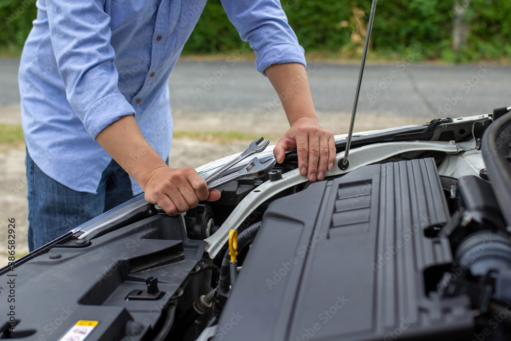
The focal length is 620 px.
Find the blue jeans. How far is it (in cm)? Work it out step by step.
Position in the image: (69, 202)
Endpoints: (28, 215), (131, 182)
Span in pixels = √((131 - 28)² + (215 - 182)²) = 108 px
Physical span ≈ 25.3 cm
Distance = focal length · physical span / span in pixels = 620 · 25.3 / 108 = 145.2 cm
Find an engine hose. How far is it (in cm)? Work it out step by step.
Position in the image: (227, 258)
Endpoints: (218, 289), (258, 221)
Span in pixels = √((258 - 218)² + (289 - 221)²) = 79 px
Physical span ≈ 14.5 cm
Distance = focal length · physical span / span in pixels = 620 · 14.5 / 79 = 113.8 cm
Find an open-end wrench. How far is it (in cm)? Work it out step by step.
Position in the image: (245, 172)
Endpoints: (156, 208), (272, 156)
Span in pixels = √((272 - 156)² + (208 - 156)²) = 127 px
Physical span ≈ 27.2 cm
Distance = focal length · physical span / span in pixels = 620 · 27.2 / 127 = 132.8 cm
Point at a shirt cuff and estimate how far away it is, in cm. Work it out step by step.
Position in the image: (106, 113)
Endpoints: (85, 127), (126, 100)
Span in pixels = √((126 - 85)² + (127 - 100)²) = 49 px
Physical span ≈ 9.5 cm
Distance = focal length · physical span / span in pixels = 620 · 9.5 / 49 = 120.2 cm
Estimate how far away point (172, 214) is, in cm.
120.9
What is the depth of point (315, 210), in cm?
110.4
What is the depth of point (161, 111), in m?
1.657
